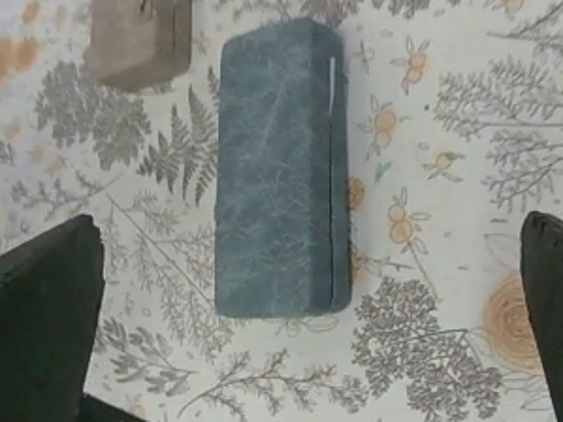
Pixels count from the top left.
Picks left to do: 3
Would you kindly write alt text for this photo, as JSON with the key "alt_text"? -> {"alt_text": "A blue-grey case lies on a pale cloth printed with plants, with part of a brown block-like object at the top left and dark gripper fingers at both sides."}
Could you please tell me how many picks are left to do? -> 3 picks
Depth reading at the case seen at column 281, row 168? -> Maybe 38.7cm.
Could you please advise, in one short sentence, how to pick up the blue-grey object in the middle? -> Grip it gently across its two long sides and lift it straight up.
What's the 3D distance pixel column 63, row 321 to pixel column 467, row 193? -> That's roughly 26.6cm.
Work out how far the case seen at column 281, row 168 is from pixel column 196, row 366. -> They're about 13.8cm apart.
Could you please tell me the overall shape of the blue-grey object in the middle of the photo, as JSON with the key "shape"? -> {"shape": "elongated rectangular block"}
